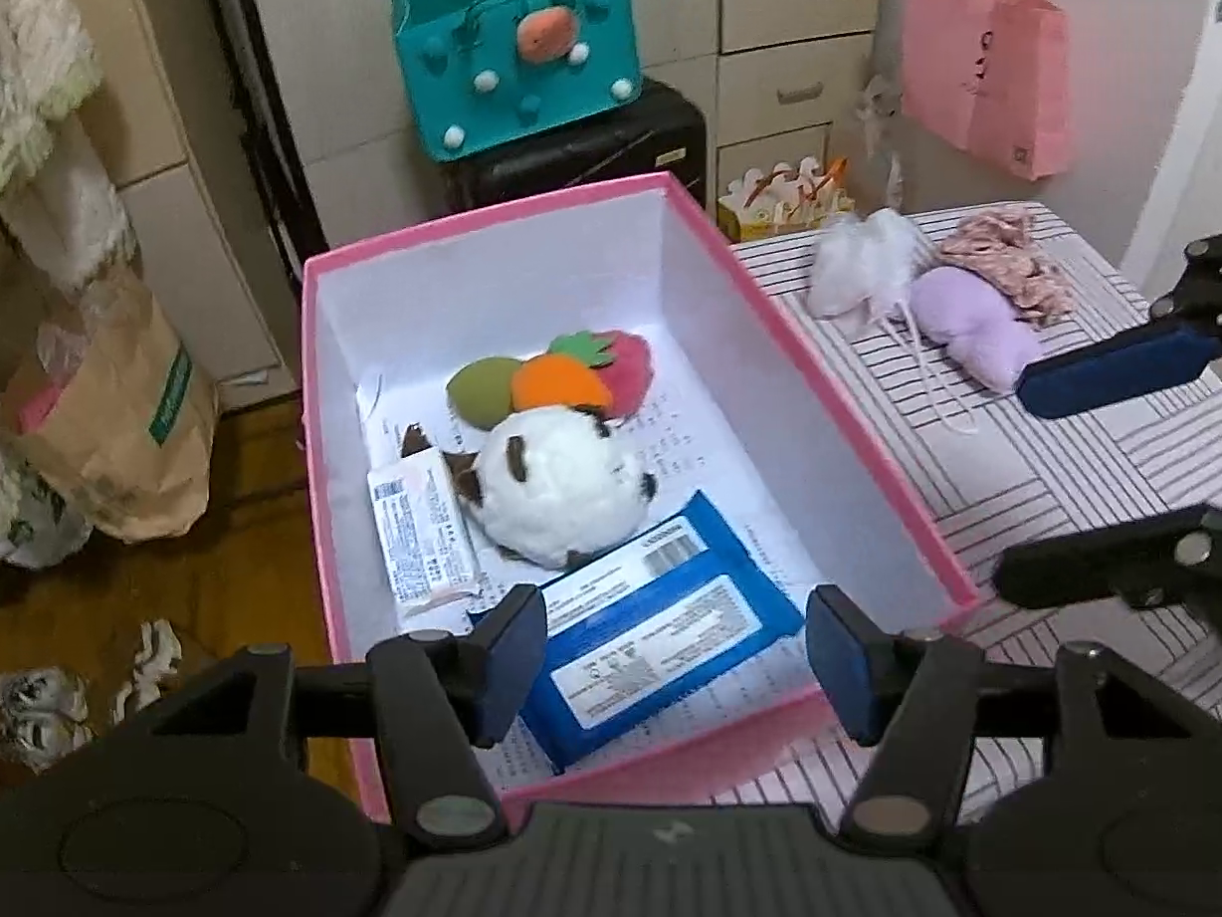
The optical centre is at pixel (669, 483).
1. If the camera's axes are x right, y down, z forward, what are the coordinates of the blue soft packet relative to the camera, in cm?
(0.1, 8.0, 31.8)
